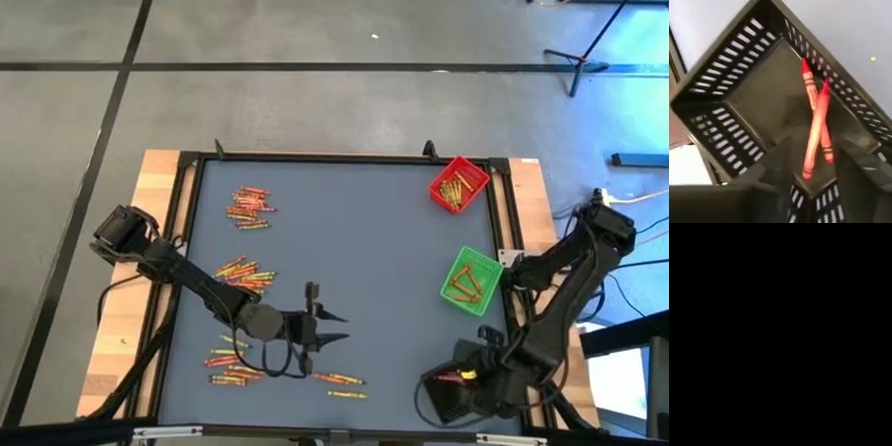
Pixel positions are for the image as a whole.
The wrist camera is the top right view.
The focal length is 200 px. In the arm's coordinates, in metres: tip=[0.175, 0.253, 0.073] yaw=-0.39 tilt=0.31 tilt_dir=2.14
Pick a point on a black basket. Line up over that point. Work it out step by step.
Black basket: at (723, 117)
Going straight down, the gripper lands at: (827, 119)
Offset right in the picture ≈ -0.091 m
Offset up in the picture ≈ -0.002 m
Picture right, in the arm's axes = (cos(yaw), sin(yaw)) = (cos(-0.39), sin(-0.39)) = (0.925, -0.380)
Picture up, in the arm's axes = (-sin(yaw), cos(yaw)) = (0.380, 0.925)
Move = offset right × picture right + offset up × picture up = -0.091 × (0.925, -0.380) + (-0.002) × (0.380, 0.925) = (-0.085, 0.033) m
New position = tip + move = (0.175, 0.253) + (-0.085, 0.033) = (0.090, 0.286) m
Distance to move = √((-0.085)² + 0.033²) = 0.091 m
Already lined up (within 0.02 m)? 0.091 ≥ 0.02, so no
